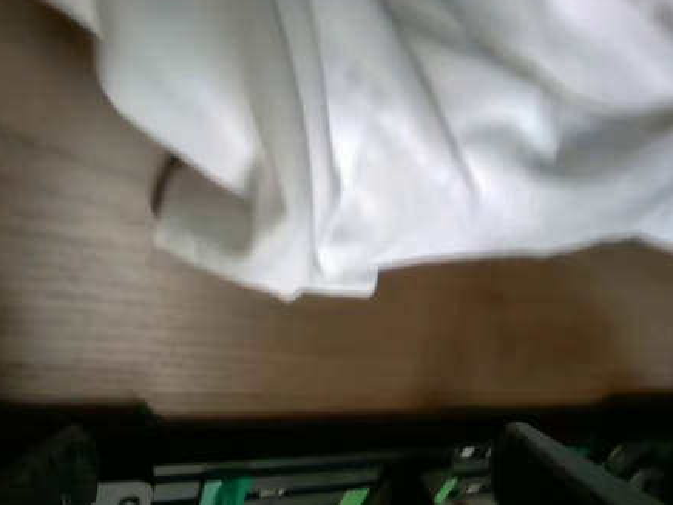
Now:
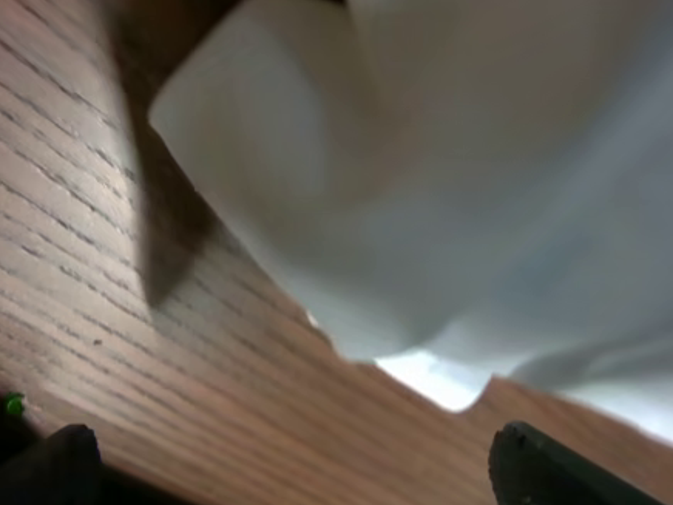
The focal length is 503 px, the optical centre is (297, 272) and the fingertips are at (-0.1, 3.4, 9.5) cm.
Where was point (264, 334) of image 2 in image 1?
[253, 305]
